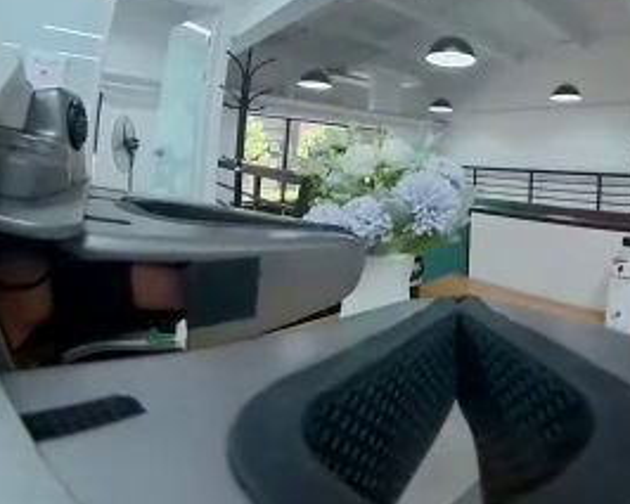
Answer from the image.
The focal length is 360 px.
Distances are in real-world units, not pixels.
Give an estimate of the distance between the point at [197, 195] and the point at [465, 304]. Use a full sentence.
As the crow flies, the point at [197, 195] to the point at [465, 304] is 3.45 m.
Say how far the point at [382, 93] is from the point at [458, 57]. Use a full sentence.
The vector from the point at [382, 93] to the point at [458, 57] has a length of 2.82 m.
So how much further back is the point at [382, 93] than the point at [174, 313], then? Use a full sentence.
The depth of the point at [382, 93] exceeds that of the point at [174, 313] by 5.30 m.
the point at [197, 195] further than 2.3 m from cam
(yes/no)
Yes.
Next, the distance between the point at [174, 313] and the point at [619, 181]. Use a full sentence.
In the real scene, the point at [174, 313] and the point at [619, 181] are separated by 6.15 m, point to point.
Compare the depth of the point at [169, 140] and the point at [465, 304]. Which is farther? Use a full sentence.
Of the point at [169, 140] and the point at [465, 304], the one with the larger depth is the point at [169, 140].
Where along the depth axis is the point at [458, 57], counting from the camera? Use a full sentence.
The point at [458, 57] lies at roughly 2.72 m from the camera.
